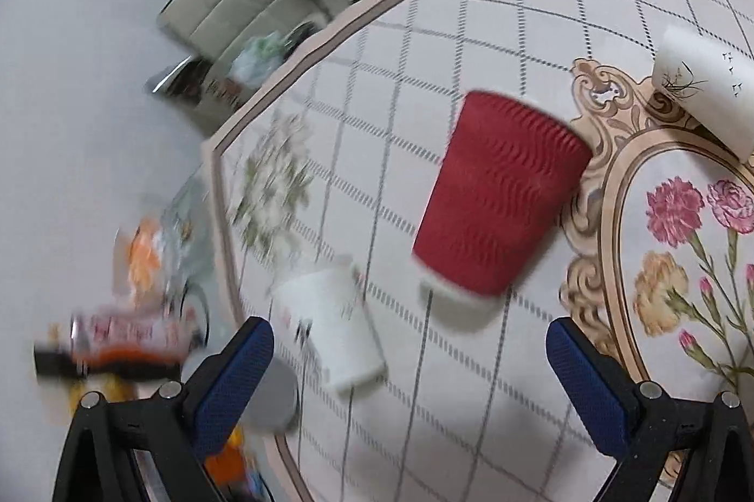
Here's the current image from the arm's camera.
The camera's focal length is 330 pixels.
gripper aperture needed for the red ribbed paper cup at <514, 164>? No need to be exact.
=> 0.07m
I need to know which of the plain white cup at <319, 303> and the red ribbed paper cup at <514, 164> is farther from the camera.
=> the plain white cup
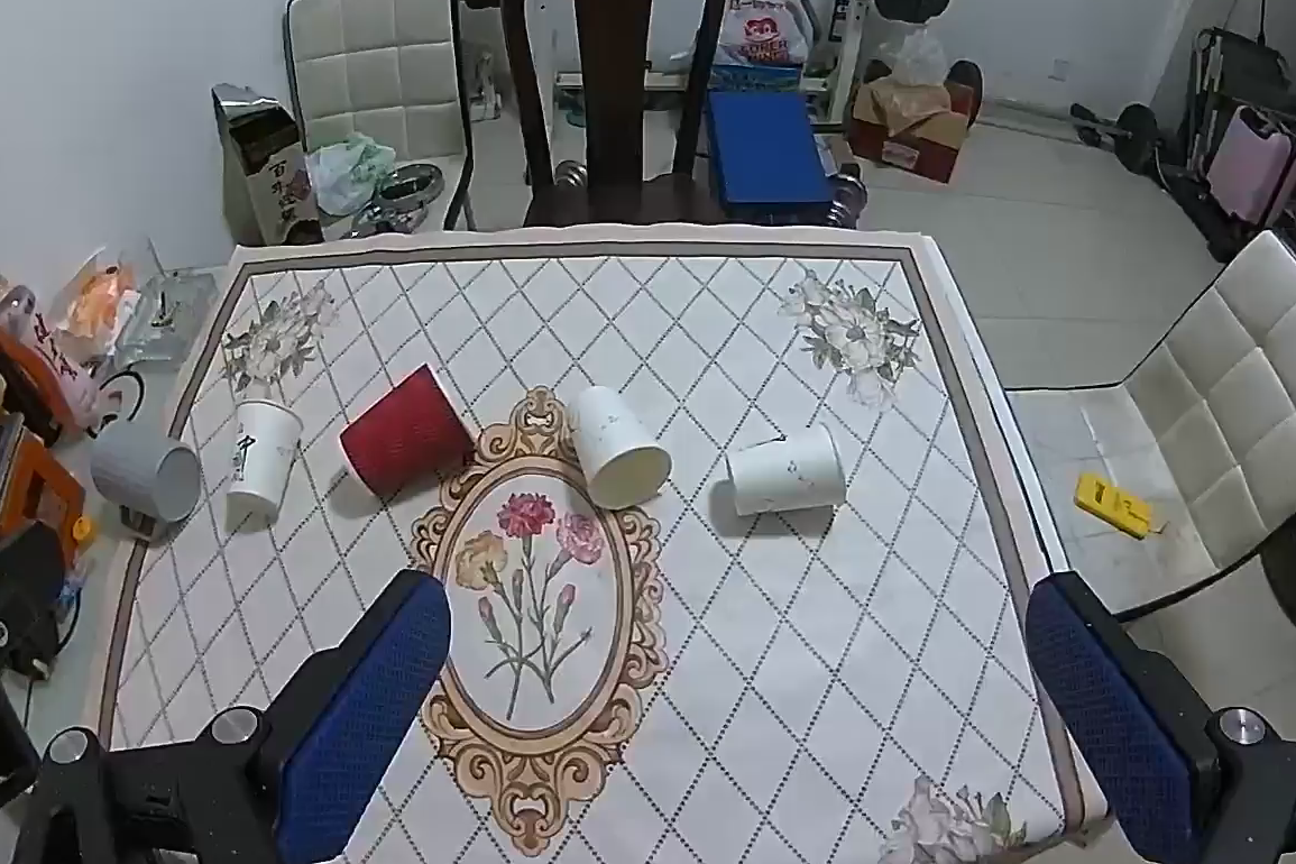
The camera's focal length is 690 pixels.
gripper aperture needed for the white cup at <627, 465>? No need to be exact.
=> 0.06m
